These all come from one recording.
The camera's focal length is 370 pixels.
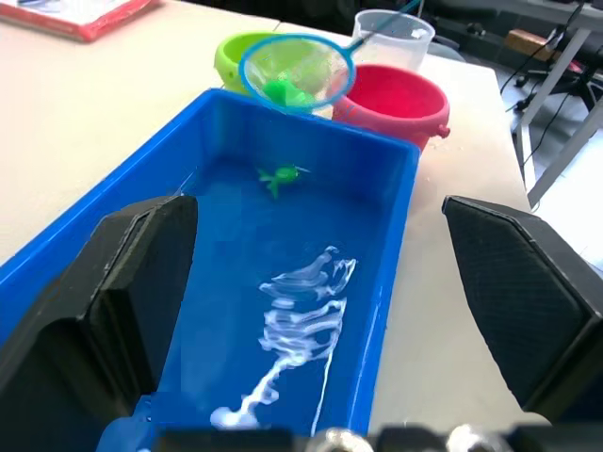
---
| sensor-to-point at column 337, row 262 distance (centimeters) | 28 |
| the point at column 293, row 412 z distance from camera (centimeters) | 19 |
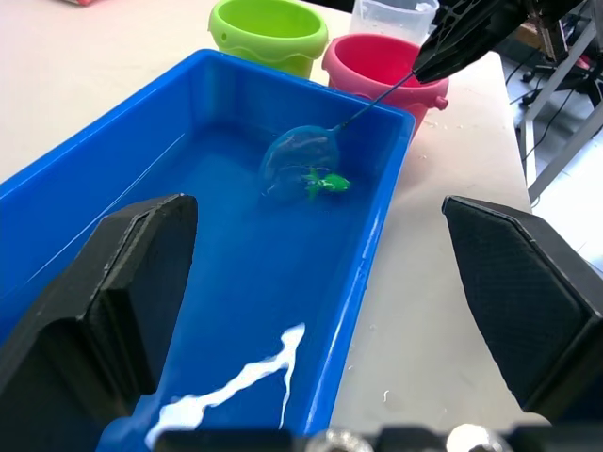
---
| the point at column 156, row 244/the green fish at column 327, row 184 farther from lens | green fish at column 327, row 184 |
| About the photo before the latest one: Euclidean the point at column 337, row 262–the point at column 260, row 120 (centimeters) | 13 |
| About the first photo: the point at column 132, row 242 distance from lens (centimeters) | 6 |
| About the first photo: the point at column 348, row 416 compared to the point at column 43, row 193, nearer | point at column 348, row 416 |
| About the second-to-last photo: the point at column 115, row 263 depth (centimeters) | 6 |
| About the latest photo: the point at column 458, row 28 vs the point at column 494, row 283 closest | point at column 494, row 283 |
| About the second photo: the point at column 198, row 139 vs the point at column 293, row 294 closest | point at column 293, row 294 |
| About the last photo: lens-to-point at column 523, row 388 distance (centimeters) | 7 |
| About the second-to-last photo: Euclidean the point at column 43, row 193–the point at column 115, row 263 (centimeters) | 32 |
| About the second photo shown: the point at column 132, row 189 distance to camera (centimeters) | 26 |
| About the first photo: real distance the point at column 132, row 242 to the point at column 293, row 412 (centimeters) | 16 |
